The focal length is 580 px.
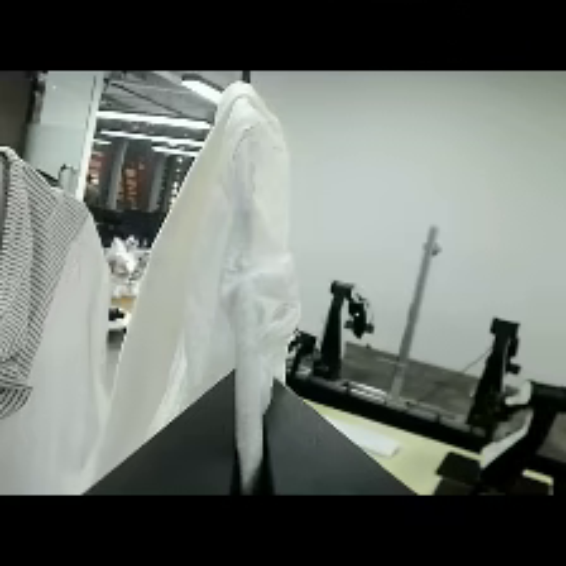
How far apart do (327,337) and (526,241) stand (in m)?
1.289

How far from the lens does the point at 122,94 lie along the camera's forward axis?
4.946m

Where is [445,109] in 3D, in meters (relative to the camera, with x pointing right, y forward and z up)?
(1.166, 3.379, 1.186)

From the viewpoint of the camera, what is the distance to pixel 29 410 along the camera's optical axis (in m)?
0.548

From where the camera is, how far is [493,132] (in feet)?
10.829

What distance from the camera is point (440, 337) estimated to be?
344.4 cm

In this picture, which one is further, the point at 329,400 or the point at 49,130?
the point at 49,130

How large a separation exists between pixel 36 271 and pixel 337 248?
321.2 cm

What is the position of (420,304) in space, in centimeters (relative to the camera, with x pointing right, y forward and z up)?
(104.6, 346.0, 5.5)

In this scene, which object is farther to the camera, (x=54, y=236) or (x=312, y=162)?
(x=312, y=162)

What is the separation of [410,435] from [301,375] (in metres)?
0.646

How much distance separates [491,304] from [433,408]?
1.054 metres

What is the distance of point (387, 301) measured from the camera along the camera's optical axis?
353.0cm

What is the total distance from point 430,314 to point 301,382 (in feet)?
3.770

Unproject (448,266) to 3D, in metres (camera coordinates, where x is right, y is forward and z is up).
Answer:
(1.193, 3.408, 0.277)

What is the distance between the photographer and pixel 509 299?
3.311 metres

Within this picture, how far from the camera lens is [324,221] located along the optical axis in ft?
11.957

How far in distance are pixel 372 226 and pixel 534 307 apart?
1.021 meters

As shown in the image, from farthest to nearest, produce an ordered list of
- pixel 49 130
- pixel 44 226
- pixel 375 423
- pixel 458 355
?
pixel 49 130, pixel 458 355, pixel 375 423, pixel 44 226

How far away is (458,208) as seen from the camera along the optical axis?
3.378m

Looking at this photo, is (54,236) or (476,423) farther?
(476,423)

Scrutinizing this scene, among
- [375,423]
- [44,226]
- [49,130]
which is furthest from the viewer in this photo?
[49,130]

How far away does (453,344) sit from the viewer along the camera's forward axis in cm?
342.4
